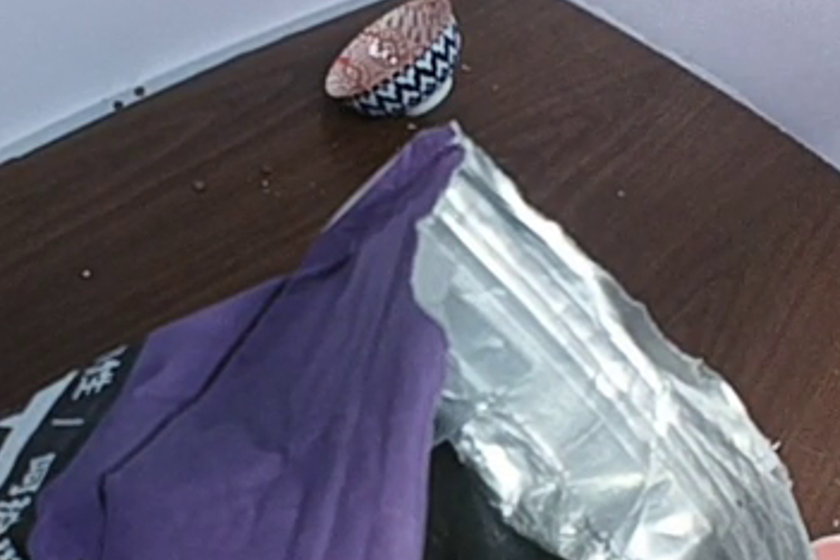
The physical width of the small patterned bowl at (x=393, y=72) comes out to 10.2 cm.
